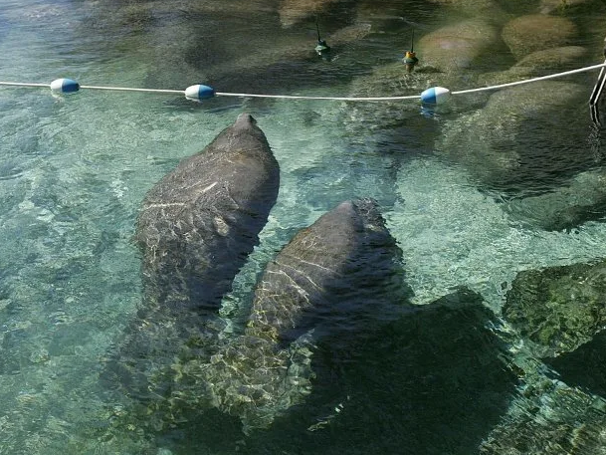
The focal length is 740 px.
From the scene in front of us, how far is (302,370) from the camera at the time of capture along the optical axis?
5362mm

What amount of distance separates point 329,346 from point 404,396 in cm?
69

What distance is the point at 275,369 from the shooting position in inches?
209

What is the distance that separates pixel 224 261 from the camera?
6.50 metres

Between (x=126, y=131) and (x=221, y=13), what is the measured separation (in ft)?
16.9

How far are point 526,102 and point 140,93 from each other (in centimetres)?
537

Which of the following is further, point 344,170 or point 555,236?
point 344,170

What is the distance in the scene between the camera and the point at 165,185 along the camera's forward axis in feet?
25.0

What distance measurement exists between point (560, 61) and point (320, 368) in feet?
22.6

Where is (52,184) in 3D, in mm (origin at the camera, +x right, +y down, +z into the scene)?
(-2847, -486, 8487)

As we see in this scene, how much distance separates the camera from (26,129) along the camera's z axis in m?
9.89

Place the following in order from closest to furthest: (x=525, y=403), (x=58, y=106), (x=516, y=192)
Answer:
(x=525, y=403) < (x=516, y=192) < (x=58, y=106)

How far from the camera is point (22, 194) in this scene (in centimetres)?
831

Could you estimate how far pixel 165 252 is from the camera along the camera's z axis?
6608mm

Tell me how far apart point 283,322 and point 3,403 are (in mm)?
2154

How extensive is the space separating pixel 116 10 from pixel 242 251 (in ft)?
31.0

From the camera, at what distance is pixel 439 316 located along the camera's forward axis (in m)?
6.02

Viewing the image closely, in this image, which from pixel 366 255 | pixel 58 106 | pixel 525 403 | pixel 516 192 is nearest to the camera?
pixel 525 403

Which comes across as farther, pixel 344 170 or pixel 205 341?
pixel 344 170

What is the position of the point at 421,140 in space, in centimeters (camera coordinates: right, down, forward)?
(142, -104, 890)

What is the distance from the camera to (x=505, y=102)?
370 inches

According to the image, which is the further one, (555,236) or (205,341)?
(555,236)

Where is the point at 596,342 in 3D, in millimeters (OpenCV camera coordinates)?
(2245, 883, 5642)
